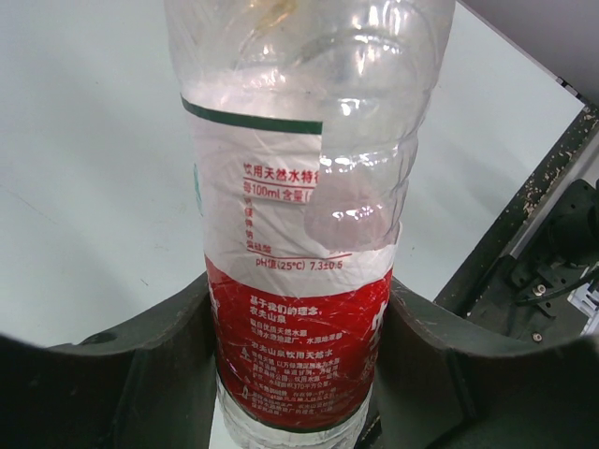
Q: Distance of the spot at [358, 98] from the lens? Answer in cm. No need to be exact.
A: 6 centimeters
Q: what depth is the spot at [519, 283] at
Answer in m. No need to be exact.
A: 0.43 meters
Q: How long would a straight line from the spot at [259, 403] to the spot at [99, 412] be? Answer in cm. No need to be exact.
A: 5 centimeters
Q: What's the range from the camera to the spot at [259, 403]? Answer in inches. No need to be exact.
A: 4 inches
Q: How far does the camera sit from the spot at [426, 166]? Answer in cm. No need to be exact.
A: 47 centimeters
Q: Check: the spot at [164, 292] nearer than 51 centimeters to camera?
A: yes
